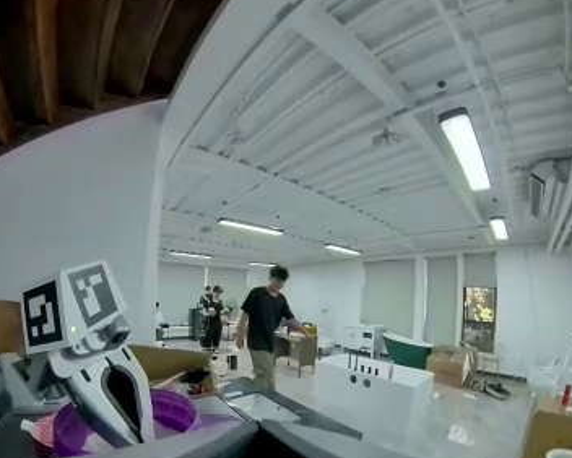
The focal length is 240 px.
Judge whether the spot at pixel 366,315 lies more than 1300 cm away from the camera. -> no
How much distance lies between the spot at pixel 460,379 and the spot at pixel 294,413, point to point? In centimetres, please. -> That's roughly 394.6 cm.
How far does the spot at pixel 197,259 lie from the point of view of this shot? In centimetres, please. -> Maybe 528.8 cm.
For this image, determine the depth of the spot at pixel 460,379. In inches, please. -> Approximately 126.5 in.
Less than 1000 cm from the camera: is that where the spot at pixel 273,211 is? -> yes
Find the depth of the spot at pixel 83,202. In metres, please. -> Maybe 1.216 m.
